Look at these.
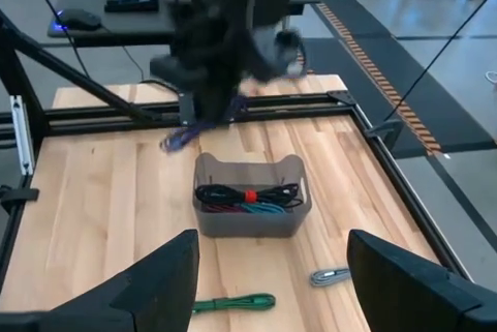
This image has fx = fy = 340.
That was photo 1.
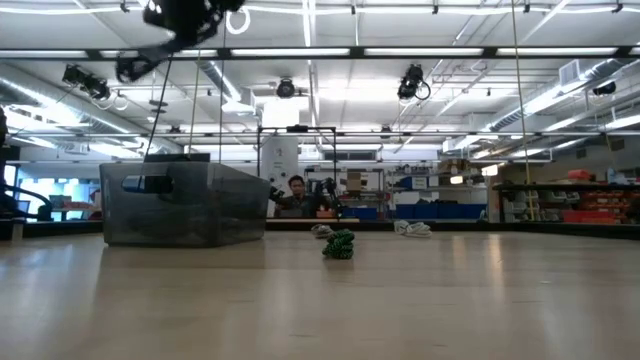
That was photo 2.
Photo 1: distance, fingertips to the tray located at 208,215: 44.4 cm
